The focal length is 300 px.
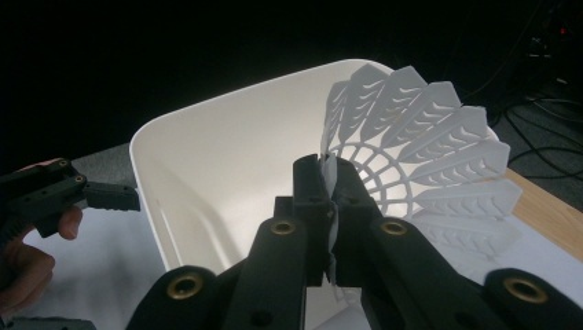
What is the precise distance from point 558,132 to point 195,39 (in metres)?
1.698

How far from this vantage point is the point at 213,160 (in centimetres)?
31.1

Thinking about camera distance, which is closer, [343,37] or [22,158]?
[22,158]

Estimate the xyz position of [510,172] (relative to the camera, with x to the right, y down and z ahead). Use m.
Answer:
(0.318, 0.012, 0.430)

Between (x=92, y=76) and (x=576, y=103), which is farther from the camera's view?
(x=576, y=103)

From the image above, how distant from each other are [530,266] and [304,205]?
0.350 meters

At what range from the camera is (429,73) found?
140.1 centimetres

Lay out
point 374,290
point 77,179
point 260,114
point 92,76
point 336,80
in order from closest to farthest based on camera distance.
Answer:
point 374,290 < point 77,179 < point 260,114 < point 336,80 < point 92,76

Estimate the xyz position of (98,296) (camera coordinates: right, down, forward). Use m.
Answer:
(-0.190, 0.131, 0.293)

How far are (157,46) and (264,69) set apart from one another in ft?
1.404

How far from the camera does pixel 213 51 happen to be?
1.107 meters

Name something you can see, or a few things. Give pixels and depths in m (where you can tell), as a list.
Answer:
- shuttlecock (418, 165)
- bin (227, 145): 0.309 m

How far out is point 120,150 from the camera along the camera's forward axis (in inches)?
46.50

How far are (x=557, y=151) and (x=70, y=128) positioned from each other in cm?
199.1

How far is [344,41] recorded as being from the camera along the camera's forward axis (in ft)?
4.512

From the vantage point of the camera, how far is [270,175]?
0.368 meters

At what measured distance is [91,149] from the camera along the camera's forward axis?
3.632ft

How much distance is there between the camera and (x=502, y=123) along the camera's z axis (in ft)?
4.912
